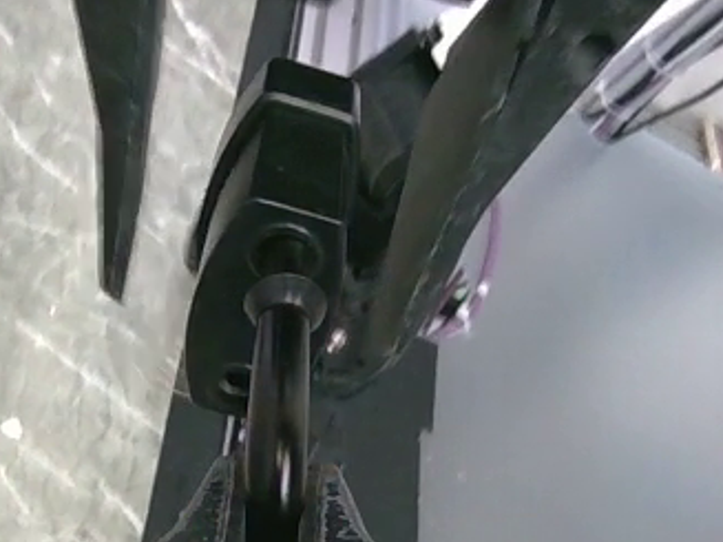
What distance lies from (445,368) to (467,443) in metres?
0.05

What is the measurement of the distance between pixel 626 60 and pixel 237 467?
720mm

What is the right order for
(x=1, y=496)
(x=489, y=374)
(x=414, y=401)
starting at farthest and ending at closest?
1. (x=489, y=374)
2. (x=414, y=401)
3. (x=1, y=496)

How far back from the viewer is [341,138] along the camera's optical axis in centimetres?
16.1

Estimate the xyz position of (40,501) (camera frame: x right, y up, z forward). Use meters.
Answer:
(-0.149, -0.106, 0.385)

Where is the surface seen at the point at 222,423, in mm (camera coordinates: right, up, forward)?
(-75, -82, 459)

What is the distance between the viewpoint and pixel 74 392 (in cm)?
42.2

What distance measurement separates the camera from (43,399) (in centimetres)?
41.2

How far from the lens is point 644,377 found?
0.67 meters

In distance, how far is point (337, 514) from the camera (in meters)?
0.11

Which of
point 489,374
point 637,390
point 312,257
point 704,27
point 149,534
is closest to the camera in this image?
point 312,257

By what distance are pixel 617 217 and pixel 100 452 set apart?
0.51 m

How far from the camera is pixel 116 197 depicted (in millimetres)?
170

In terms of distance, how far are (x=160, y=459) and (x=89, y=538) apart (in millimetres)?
56

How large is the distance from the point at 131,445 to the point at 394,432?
16.0 centimetres

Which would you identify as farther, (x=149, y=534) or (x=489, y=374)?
(x=489, y=374)

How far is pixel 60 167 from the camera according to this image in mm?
489

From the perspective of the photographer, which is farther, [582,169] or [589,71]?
[582,169]

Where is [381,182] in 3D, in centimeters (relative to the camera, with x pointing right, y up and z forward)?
(1.0, 4.4, 44.8)

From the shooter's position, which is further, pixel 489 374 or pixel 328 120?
pixel 489 374

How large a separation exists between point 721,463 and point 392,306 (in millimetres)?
555

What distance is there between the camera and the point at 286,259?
0.14 meters

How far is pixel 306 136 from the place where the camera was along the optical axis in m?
0.16
